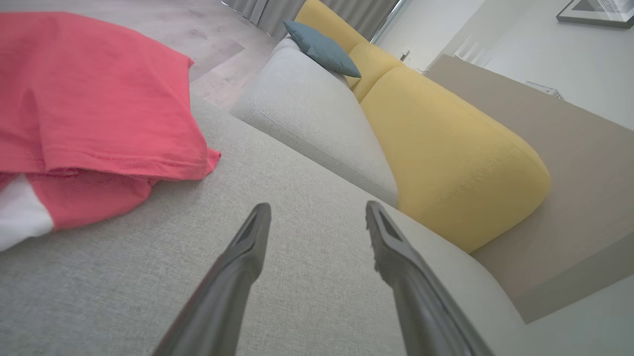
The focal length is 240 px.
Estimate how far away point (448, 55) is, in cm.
166.1
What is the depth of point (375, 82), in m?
1.61
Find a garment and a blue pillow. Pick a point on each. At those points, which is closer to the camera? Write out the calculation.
Garment: at (98, 98), depth ≈ 18.8 cm
Blue pillow: at (321, 47), depth ≈ 155.2 cm
Compare the depths: 18.8 < 155.2
Answer: garment
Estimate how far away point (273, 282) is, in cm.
23.2
